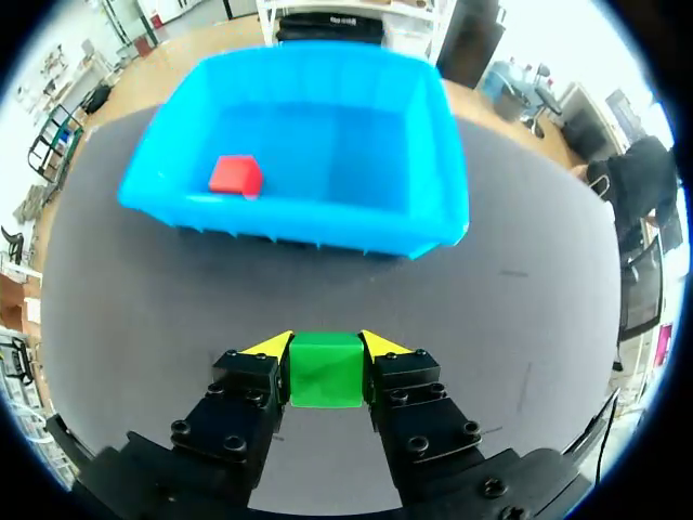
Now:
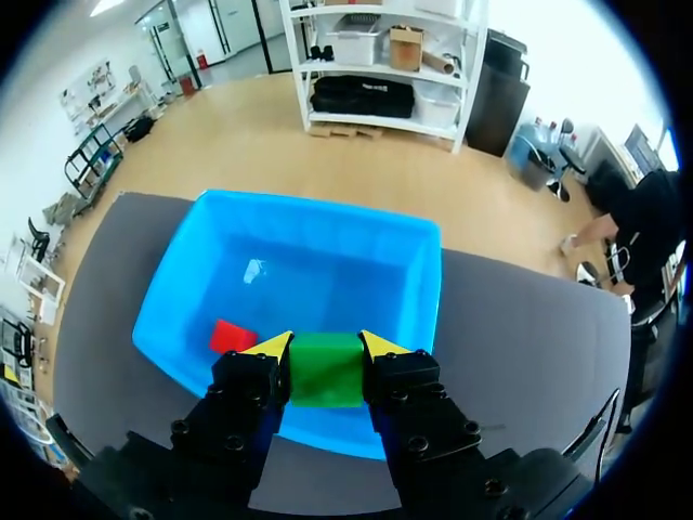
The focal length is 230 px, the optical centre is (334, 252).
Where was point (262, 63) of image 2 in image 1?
[221, 11]
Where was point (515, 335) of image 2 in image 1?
[514, 188]
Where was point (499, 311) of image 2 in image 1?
[494, 164]
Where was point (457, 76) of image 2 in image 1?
[429, 10]
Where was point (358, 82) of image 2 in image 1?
[326, 17]
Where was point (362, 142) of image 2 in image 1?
hidden
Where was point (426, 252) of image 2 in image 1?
[422, 83]
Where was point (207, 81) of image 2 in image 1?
[163, 38]
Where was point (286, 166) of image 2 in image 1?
hidden
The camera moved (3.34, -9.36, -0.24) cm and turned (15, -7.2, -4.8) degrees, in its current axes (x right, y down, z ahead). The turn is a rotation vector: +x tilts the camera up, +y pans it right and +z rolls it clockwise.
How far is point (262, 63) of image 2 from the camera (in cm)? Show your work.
In image 1: (221, 11)
Lens distortion: too large to triangulate
Depth by eye ~ 233.8 cm
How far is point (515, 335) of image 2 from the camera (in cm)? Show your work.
In image 1: (514, 188)
Lens distortion: too large to triangulate
Depth by eye ~ 17.5 cm
